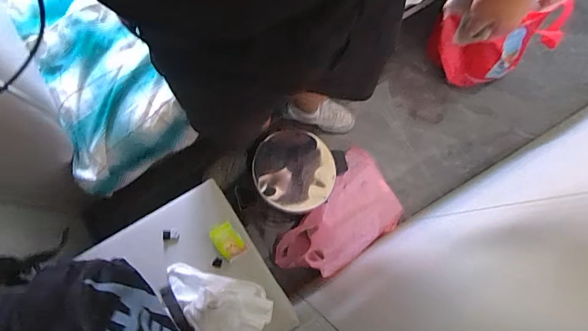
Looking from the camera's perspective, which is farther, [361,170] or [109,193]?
[361,170]

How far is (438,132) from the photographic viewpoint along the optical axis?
133.5cm

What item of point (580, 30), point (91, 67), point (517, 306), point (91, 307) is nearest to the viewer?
point (91, 307)

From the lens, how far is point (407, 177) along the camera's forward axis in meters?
1.291

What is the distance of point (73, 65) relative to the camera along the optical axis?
75.9 centimetres

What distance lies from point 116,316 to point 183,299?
22.4 centimetres

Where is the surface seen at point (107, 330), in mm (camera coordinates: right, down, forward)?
(-250, 220, 481)

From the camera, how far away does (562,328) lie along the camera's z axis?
23.42 inches

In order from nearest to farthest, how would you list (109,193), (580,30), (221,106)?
1. (221,106)
2. (109,193)
3. (580,30)

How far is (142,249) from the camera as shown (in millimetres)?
737

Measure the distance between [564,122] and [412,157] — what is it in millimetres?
468

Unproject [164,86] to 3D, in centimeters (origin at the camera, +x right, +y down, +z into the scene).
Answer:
(-27.2, -16.4, 78.9)

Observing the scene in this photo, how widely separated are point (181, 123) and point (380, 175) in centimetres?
63.8

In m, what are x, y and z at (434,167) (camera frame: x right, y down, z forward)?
(0.436, 0.008, 1.305)

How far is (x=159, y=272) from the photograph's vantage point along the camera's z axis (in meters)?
0.740

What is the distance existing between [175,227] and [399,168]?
78.1cm

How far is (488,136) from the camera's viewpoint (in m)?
1.319

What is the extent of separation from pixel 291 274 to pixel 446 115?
71.9cm

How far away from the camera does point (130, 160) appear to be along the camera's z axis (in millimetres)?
832

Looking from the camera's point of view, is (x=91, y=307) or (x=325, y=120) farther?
(x=325, y=120)

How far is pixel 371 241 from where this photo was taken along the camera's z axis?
1.124 meters

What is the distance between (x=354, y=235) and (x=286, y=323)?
0.400 metres

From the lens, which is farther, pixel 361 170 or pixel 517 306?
pixel 361 170
